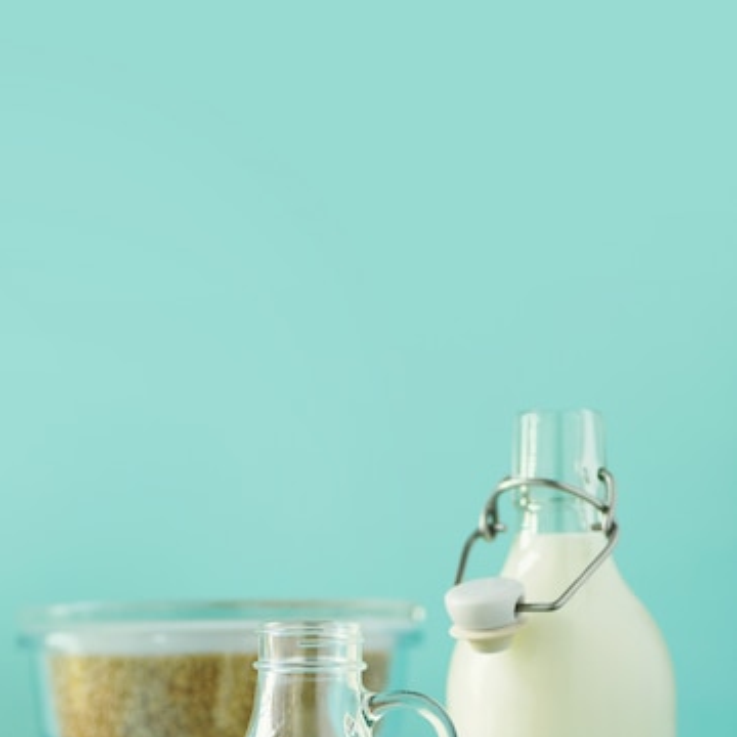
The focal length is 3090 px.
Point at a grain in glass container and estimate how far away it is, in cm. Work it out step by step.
Position in the image: (172, 676)
Edges: (37, 705), (422, 619)
Size in pixels = √((422 − 37)² + (705 − 619)²) = 394 px
Physical size ≈ 17.8 cm
Distance from the camera = focal length × physical size ÷ size in pixels = 3090 × 17.8 ÷ 394 = 139.6 cm
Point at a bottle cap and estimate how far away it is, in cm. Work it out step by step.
Position in the image: (486, 611)
Edges: (449, 615), (516, 607)
Size in pixels = √((516 − 449)² + (615 − 607)²) = 67 px
Physical size ≈ 2.7 cm
Distance from the camera = focal length × physical size ÷ size in pixels = 3090 × 2.7 ÷ 67 = 124.5 cm
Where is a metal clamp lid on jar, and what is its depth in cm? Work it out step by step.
Position in the image: (506, 594)
Edges: (455, 635), (609, 471)
Size in pixels = √((609 − 455)² + (635 − 471)²) = 225 px
Physical size ≈ 8.9 cm
Distance from the camera = focal length × physical size ÷ size in pixels = 3090 × 8.9 ÷ 225 = 122.2 cm
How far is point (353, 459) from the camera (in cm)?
154.5
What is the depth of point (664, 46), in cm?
148.3
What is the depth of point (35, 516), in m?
1.584
